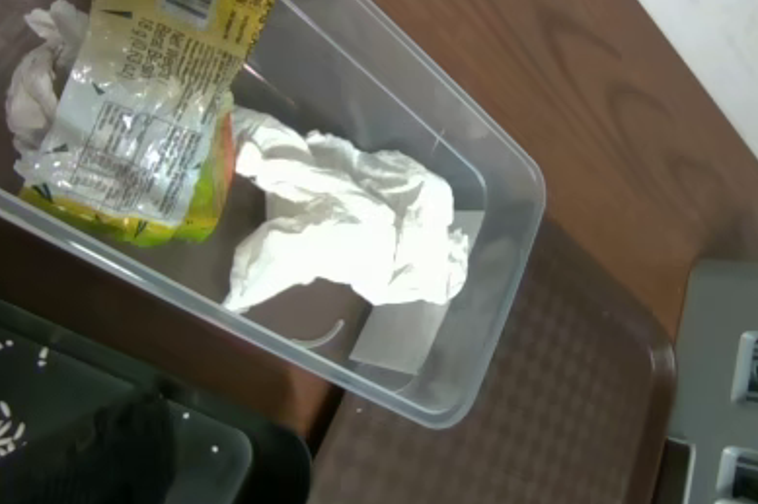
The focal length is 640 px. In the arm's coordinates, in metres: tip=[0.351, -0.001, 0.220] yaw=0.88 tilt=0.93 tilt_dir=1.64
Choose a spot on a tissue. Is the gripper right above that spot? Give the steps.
Tissue: pixel (359, 232)
Spot straight below the gripper: (81, 325)
Offset right in the picture ~ 0.094 m
Offset up in the picture ~ 0.040 m
Picture right, in the arm's axes = (cos(yaw), sin(yaw)) = (cos(0.88), sin(0.88)) = (0.637, 0.771)
Picture up, in the arm's axes = (-sin(yaw), cos(yaw)) = (-0.771, 0.637)
Move = offset right * picture right + offset up * picture up = 0.094 * (0.637, 0.771) + 0.040 * (-0.771, 0.637) = (0.029, 0.098) m
Goal = tip + move = (0.351, -0.001) + (0.029, 0.098) = (0.380, 0.097) m
Length of the move = sqrt(0.029**2 + 0.098**2) = 0.102 m
Lined up (within 0.02 m)? 0.102 >= 0.02, so no
